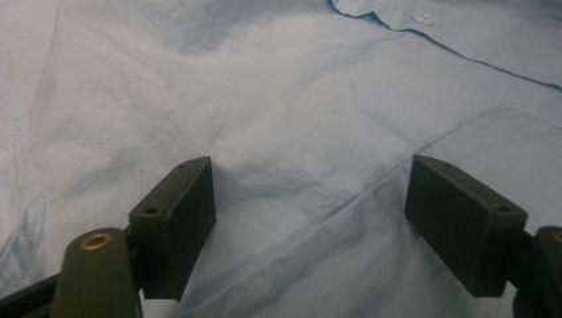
### Compute the depth of the point at (317, 281) in camera coordinates.
88 millimetres

### distance from camera to the button at pixel (422, 17)?
166 millimetres

### Estimate the camera's range to the point at (422, 49).
161 millimetres

### What's the depth of the point at (447, 280) in this frame?
89 millimetres

### Based on this photo, what's the distance between the button at pixel (422, 17) and the point at (317, 281)?
160 millimetres

### From this vantage point, how far off is the point at (297, 102)?
127 millimetres

### What's the depth of the point at (414, 142) in this frame?
114 millimetres

